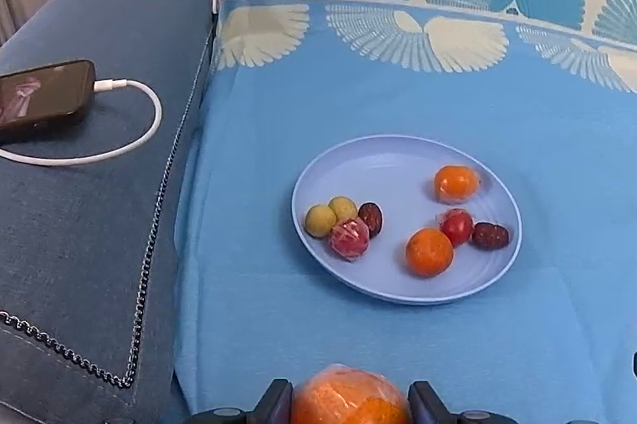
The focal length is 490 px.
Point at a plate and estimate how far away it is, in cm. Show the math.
Pixel: (391, 171)
Endpoints: (293, 219), (520, 219)
Size in the image = 520 - 293 = 227 px
Actual size ~ 19.8 cm
Depth = focal length * actual size / size in the image = 490 * 19.8 / 227 = 42.7 cm
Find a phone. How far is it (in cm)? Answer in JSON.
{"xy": [18, 106], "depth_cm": 24.9}
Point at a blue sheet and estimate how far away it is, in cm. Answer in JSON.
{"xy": [634, 189], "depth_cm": 49.2}
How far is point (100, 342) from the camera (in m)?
0.249
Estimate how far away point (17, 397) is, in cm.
18.9
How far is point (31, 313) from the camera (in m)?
0.209
